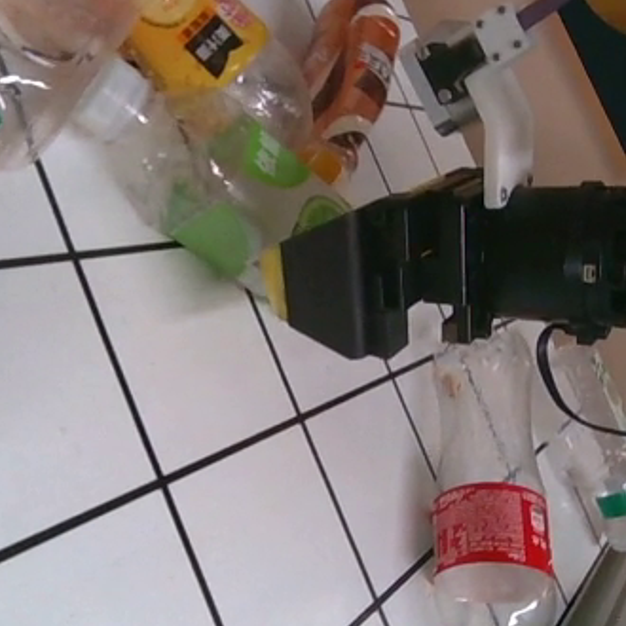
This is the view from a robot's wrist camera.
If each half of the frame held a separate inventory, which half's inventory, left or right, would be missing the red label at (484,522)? left
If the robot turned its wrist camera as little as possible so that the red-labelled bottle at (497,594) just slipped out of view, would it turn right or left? left
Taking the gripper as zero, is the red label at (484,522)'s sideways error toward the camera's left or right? right
